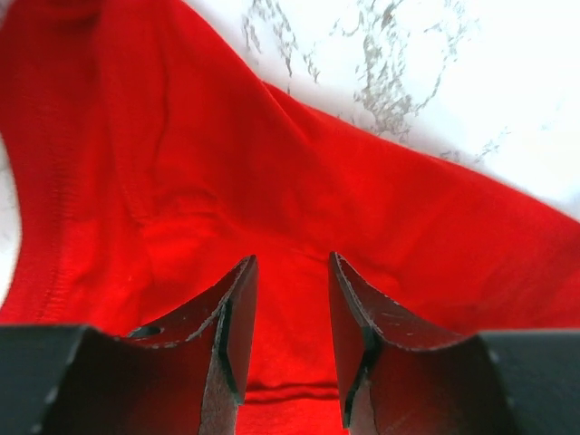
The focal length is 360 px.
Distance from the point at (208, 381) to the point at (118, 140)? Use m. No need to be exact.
0.12 m

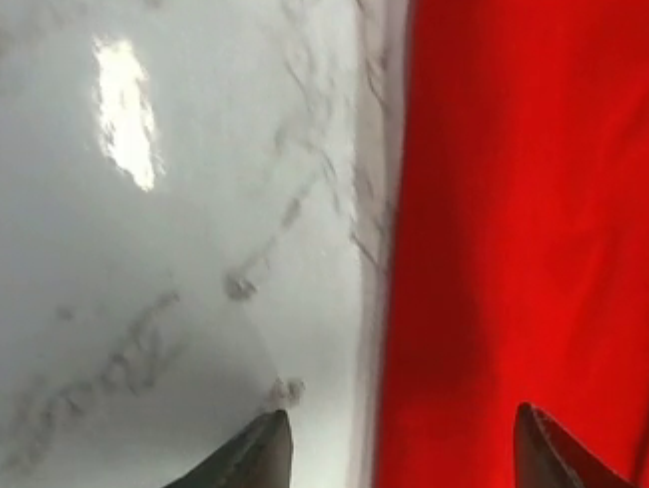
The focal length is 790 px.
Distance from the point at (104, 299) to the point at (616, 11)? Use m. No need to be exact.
0.12 m

